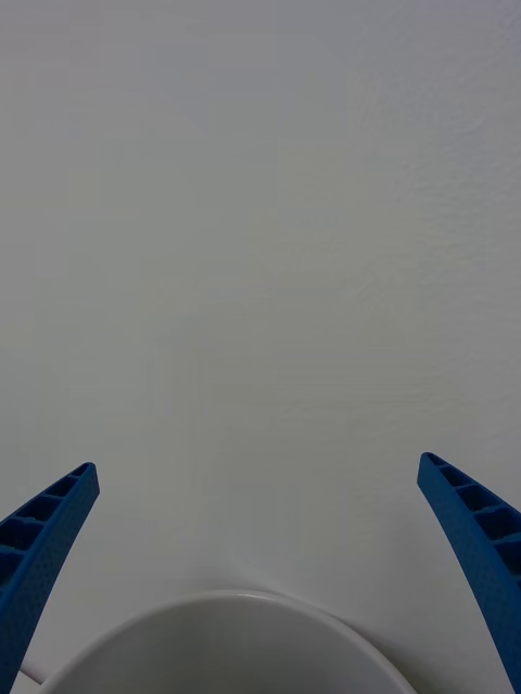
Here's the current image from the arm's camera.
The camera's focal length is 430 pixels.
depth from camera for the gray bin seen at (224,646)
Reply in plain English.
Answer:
That's 26.7 cm.
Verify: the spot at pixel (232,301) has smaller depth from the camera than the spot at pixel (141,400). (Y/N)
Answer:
Y.
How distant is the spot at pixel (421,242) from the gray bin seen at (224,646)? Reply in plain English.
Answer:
I get 26.6 cm.
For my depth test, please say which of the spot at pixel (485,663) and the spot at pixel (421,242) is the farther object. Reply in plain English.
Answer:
The spot at pixel (485,663), I'd say.
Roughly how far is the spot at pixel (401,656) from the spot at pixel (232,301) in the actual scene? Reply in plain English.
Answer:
roughly 22.3 cm
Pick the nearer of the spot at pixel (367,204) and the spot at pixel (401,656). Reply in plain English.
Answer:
Should be the spot at pixel (367,204).
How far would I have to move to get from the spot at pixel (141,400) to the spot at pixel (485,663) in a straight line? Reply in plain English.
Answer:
About 24.0 cm apart.
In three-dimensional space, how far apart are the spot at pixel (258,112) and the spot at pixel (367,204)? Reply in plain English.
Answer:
It comes to 7.3 cm.
